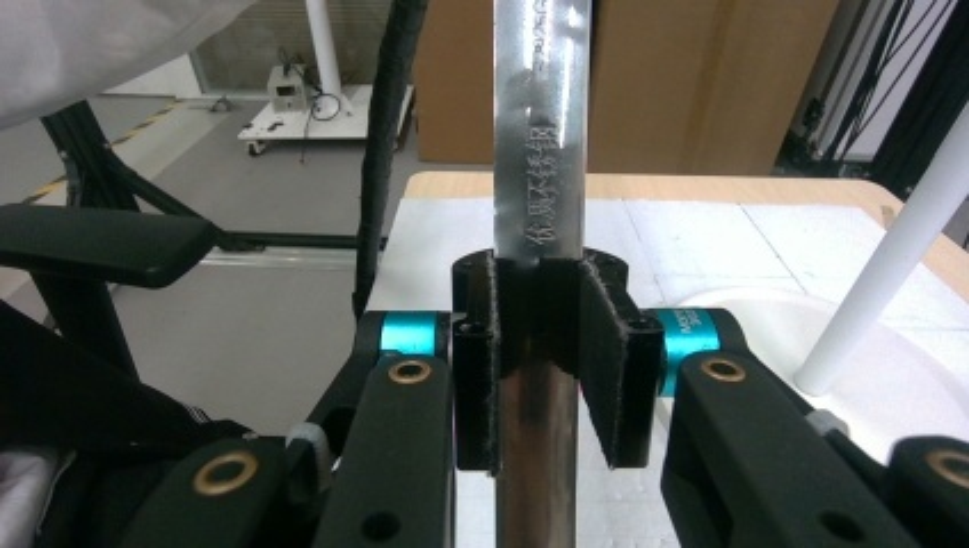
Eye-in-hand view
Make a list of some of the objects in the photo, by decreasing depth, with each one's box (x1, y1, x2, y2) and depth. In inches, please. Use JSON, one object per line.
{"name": "white wheeled stand", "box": [238, 0, 414, 155], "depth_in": 95.0}
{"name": "grey power supply box", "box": [267, 64, 309, 112], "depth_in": 94.0}
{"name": "large cardboard box", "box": [414, 0, 836, 176], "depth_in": 75.3}
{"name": "black office chair", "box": [0, 203, 249, 546], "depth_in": 17.0}
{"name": "white round base stand", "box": [681, 288, 969, 464], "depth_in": 12.9}

